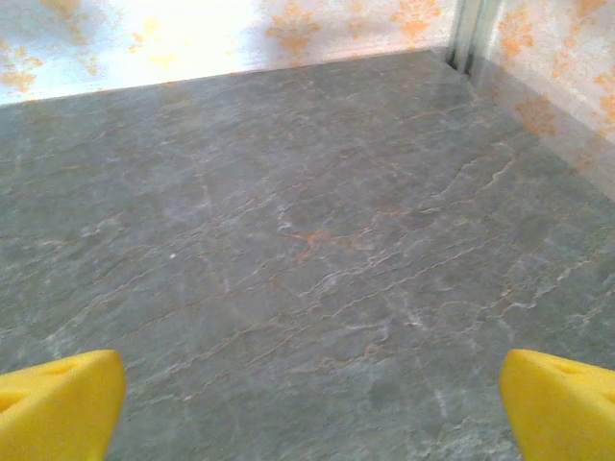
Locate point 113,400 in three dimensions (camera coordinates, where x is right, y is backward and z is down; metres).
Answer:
(-0.048, -0.090, 0.042)

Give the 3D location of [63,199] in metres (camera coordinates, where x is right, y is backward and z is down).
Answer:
(-0.184, -0.276, -0.021)

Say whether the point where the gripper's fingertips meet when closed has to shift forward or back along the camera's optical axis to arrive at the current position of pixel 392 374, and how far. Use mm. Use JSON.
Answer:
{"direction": "forward", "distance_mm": 85}

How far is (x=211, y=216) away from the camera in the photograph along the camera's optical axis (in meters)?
0.258

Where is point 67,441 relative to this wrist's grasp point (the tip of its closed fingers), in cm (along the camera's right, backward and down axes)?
(-4.9, 1.9, 0.7)

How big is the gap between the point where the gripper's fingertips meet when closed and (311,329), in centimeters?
10.4

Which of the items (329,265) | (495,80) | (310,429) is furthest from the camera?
(495,80)

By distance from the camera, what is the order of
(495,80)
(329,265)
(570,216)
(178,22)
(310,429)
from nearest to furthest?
(310,429) < (329,265) < (570,216) < (178,22) < (495,80)

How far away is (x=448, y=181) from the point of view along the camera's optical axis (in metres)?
0.275

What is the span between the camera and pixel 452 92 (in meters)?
0.371

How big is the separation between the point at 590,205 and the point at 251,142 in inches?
10.11

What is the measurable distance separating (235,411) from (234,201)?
0.144m

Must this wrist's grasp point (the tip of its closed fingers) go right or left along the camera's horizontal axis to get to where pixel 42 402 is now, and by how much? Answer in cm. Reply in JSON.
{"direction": "left", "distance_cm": 4.9}

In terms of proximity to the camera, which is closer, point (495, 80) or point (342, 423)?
point (342, 423)

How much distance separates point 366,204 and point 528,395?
186 millimetres

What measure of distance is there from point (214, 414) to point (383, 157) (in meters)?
0.217

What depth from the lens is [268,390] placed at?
0.175 meters

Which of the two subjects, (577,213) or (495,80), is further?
(495,80)

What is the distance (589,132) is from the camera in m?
0.334

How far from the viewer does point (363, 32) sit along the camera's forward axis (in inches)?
16.80

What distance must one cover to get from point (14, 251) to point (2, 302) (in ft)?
0.137

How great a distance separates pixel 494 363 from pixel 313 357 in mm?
87

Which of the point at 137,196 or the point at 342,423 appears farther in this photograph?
the point at 137,196

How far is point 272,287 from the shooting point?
0.215 metres

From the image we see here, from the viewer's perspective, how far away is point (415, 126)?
0.330 meters

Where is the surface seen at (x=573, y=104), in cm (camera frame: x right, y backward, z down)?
(24.3, -34.5, -11.4)

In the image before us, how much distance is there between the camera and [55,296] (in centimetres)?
21.5
